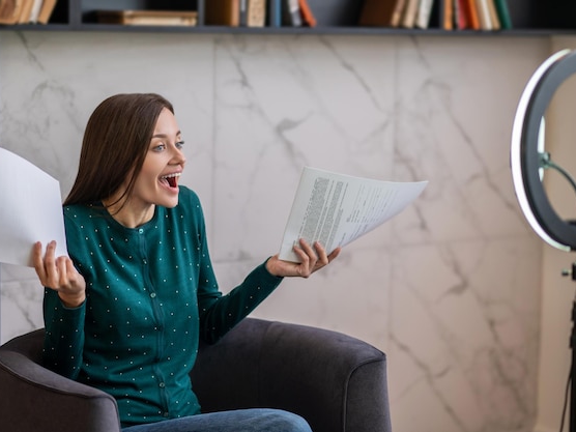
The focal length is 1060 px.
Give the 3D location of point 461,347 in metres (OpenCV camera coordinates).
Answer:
(0.54, 0.41, 3.30)

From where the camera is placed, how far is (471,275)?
10.8 ft

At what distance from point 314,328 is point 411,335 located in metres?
1.01

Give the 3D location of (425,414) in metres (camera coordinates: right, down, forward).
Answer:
(0.42, 0.61, 3.26)

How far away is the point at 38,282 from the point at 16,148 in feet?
1.08

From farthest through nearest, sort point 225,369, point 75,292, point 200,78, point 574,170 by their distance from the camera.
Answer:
1. point 574,170
2. point 200,78
3. point 225,369
4. point 75,292

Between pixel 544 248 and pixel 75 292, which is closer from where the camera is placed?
pixel 75 292

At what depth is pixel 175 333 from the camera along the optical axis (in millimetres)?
2083

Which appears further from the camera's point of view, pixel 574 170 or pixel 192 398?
pixel 574 170

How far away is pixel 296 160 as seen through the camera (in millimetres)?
2896

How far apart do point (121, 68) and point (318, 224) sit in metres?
0.83

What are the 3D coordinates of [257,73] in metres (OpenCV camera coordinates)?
(-0.08, -0.38, 2.79)

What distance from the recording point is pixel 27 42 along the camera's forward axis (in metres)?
2.44

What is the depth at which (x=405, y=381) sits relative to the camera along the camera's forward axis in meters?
3.20

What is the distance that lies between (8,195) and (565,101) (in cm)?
197

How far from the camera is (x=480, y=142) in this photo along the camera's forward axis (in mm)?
3224

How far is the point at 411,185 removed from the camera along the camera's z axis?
2.00 m

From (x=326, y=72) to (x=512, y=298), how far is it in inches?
39.8

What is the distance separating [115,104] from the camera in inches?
78.7

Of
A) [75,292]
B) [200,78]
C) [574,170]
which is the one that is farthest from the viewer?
[574,170]

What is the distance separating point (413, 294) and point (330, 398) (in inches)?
45.1

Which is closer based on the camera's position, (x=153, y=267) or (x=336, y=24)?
(x=153, y=267)

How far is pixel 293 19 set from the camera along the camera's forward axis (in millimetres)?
2736
